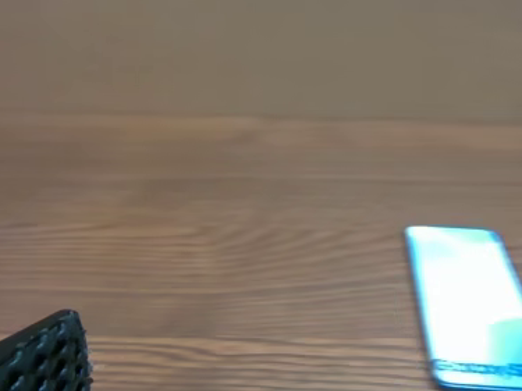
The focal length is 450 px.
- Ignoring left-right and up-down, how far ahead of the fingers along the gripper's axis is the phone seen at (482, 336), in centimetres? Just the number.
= 14.9
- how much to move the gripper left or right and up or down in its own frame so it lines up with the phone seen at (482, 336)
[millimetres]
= right: 116, down: 154
